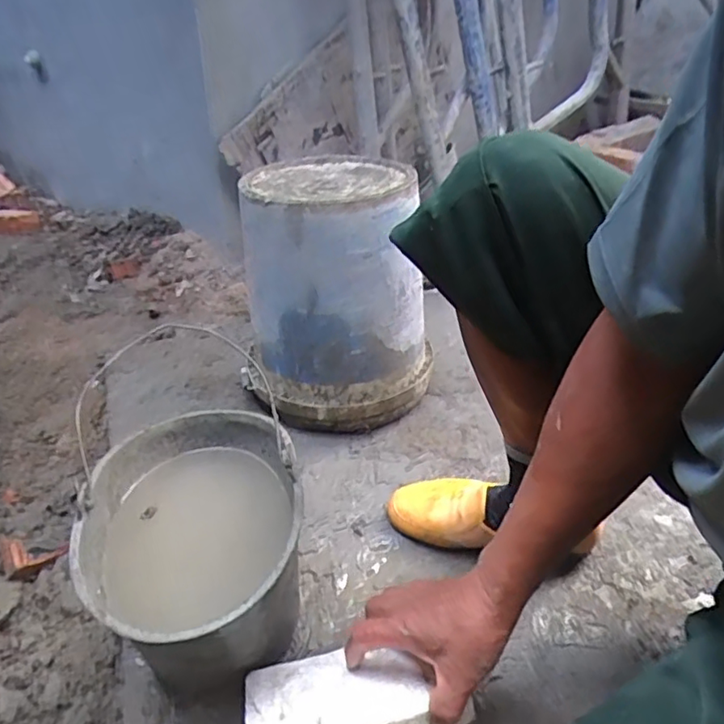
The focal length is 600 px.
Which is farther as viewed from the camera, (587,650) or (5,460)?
(5,460)

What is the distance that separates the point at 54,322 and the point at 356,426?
85.0 centimetres

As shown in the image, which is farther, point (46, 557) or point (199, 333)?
point (199, 333)

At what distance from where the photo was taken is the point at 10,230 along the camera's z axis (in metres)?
1.896

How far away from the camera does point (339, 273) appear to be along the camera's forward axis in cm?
79.0

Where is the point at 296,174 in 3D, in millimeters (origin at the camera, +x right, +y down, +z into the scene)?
(-97, -279, 897)

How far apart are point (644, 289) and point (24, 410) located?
3.615ft

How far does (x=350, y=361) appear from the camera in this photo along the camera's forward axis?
868mm

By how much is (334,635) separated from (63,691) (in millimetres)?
310

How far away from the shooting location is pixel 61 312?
4.629 feet

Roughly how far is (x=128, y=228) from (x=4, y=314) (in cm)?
48.0

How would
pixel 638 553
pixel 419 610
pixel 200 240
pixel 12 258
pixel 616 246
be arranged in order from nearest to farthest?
1. pixel 616 246
2. pixel 419 610
3. pixel 638 553
4. pixel 200 240
5. pixel 12 258

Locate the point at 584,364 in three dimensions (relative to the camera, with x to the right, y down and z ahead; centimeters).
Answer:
(15.3, 0.1, 41.4)

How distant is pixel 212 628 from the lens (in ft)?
1.453

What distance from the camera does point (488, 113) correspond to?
1.180m

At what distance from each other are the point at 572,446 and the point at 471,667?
0.625 ft

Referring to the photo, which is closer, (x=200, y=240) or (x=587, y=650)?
(x=587, y=650)

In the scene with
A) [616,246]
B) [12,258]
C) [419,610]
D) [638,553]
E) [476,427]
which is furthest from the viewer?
[12,258]

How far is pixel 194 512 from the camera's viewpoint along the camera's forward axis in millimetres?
609

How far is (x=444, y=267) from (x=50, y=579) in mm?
638

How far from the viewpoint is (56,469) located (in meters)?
0.963

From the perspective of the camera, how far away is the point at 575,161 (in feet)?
1.428

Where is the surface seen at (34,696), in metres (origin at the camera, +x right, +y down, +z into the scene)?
(-0.361, 0.368, 0.664)
